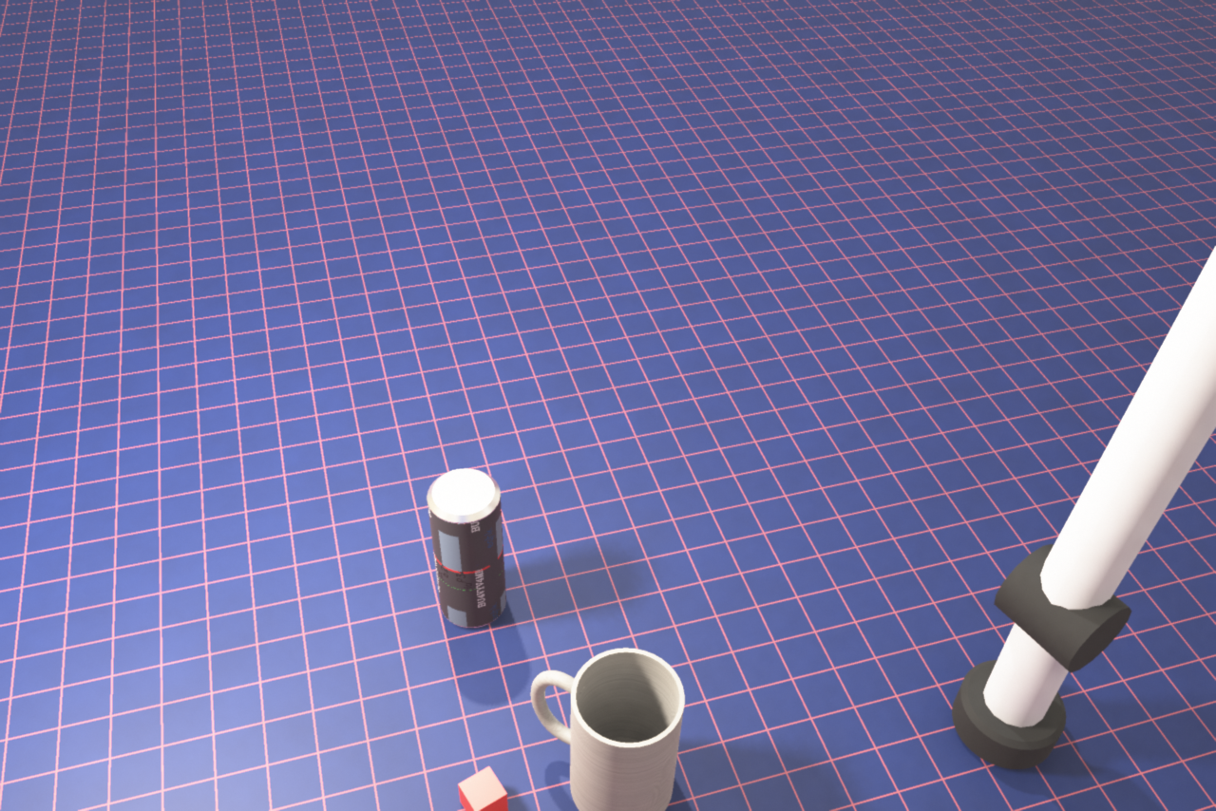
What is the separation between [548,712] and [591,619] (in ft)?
0.403

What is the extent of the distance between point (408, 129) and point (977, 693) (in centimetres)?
100.6

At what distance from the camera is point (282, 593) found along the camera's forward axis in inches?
35.55

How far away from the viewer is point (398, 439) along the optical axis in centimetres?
103.5

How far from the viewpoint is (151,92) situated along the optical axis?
1503 mm

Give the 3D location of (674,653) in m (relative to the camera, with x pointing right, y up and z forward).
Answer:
(0.052, -0.194, 0.871)

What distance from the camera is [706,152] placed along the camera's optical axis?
142.9 centimetres

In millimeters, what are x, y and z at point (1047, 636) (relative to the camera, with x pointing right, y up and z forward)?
(281, -148, 712)

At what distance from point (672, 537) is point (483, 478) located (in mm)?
211

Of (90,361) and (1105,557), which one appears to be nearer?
(1105,557)

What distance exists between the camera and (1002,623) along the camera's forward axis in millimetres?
901

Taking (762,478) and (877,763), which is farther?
(762,478)

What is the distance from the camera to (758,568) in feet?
3.068

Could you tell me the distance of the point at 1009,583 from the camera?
0.729m

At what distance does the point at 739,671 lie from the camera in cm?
86.0

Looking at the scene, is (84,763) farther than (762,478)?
No

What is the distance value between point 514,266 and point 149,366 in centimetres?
39.2
